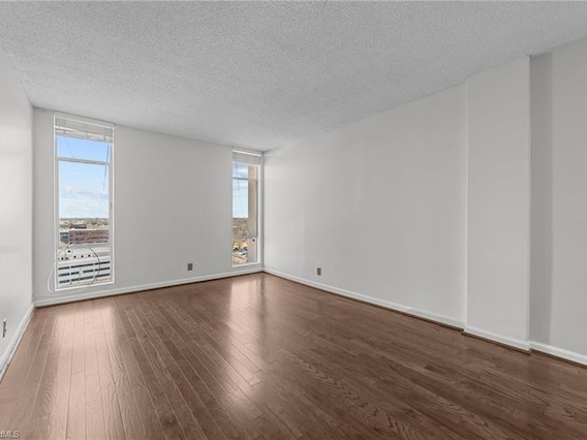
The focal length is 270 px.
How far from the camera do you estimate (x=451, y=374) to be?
2083mm

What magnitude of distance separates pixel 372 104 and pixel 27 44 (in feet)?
11.7

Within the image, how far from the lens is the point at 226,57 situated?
2.56 meters

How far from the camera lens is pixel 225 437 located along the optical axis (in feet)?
5.04

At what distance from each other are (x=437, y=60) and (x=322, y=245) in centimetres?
310

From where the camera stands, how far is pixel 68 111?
3.97 meters

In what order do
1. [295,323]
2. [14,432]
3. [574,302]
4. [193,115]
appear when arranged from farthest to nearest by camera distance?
[193,115] > [295,323] > [574,302] > [14,432]

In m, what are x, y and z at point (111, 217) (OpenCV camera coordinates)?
(-2.96, -0.04, 4.52)

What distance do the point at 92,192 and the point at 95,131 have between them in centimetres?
96

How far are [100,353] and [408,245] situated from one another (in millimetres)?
3521

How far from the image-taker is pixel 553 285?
2333 mm

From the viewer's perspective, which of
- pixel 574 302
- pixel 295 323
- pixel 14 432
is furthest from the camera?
pixel 295 323

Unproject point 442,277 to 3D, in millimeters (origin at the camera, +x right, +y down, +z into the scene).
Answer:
(1793, 688, 3107)

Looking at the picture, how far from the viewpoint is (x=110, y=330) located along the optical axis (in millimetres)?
3077

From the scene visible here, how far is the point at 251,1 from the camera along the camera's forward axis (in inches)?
74.0

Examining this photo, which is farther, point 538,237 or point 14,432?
point 538,237

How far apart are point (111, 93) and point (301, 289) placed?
387 cm

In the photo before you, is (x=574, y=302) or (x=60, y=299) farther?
(x=60, y=299)

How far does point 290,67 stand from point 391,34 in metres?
0.99

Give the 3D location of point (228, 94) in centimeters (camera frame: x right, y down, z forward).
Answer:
(-79, -155, 335)

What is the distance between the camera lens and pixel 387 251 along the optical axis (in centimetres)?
372

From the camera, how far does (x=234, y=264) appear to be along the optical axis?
232 inches

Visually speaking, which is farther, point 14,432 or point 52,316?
point 52,316
